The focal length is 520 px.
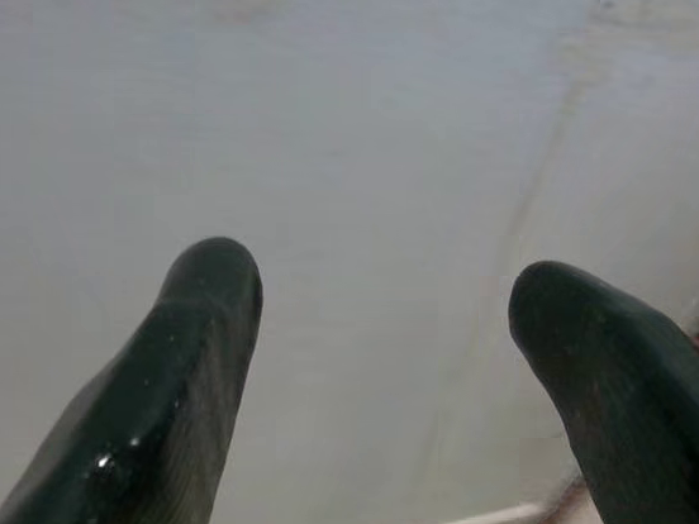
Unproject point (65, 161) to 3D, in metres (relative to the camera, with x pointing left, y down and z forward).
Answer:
(0.163, -0.058, 0.296)

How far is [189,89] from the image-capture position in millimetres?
288

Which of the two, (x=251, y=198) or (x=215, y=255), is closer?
(x=215, y=255)

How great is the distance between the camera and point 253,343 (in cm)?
9.8

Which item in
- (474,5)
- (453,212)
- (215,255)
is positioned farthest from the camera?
(453,212)

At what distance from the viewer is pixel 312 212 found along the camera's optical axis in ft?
1.203

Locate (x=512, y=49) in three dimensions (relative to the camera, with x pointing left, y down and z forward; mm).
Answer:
(-106, -138, 329)

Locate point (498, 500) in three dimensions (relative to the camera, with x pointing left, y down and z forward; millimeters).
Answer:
(-247, 397, 847)

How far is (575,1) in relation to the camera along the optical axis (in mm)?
319

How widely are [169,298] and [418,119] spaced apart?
11.50 inches

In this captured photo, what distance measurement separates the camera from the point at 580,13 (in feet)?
1.067

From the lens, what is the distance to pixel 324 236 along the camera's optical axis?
0.384 meters

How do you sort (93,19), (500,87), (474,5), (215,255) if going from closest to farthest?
(215,255) < (93,19) < (474,5) < (500,87)

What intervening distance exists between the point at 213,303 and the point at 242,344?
0.043 feet

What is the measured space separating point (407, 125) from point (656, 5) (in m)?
0.187

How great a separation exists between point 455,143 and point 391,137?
0.050 m

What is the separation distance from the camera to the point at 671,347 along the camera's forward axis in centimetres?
6.7

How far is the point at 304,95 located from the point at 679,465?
0.287 metres

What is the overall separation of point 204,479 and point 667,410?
5.9cm

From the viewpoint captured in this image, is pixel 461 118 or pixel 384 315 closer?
pixel 461 118

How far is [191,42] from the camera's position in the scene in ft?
0.894

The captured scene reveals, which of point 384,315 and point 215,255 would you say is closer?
point 215,255

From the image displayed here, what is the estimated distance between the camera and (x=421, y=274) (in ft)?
1.446
